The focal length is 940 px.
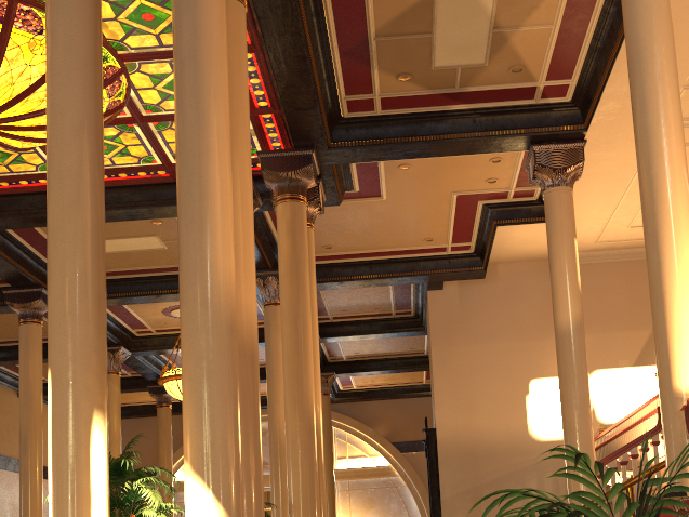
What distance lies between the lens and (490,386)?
16335 mm

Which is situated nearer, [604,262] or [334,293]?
[604,262]

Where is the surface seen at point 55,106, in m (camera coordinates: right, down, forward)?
(-1.83, -0.93, 6.38)

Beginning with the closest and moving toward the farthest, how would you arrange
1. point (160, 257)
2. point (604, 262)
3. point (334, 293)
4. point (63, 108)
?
1. point (63, 108)
2. point (160, 257)
3. point (604, 262)
4. point (334, 293)

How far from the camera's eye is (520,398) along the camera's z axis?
16.2 metres

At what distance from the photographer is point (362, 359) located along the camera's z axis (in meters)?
23.3

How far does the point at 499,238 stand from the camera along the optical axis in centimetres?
1579

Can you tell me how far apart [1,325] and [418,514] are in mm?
13133

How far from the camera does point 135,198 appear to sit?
1272 cm

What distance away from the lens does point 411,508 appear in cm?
2647

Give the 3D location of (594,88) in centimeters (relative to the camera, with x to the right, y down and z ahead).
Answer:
(268, -181, 1051)

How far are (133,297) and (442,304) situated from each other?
17.6 ft

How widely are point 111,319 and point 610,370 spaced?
9.48 metres

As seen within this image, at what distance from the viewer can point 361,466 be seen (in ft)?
88.5

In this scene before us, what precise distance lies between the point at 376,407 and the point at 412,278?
1208 centimetres

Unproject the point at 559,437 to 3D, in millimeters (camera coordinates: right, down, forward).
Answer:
(3783, 3075, 15943)

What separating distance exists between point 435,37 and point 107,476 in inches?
228

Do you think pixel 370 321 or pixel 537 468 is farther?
pixel 370 321

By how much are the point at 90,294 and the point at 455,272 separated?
1064 cm

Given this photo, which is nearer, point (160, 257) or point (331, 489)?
point (160, 257)

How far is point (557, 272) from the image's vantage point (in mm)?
11095

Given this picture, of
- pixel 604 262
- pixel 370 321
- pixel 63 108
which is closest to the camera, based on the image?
pixel 63 108

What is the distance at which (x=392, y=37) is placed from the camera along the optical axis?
9.75 metres
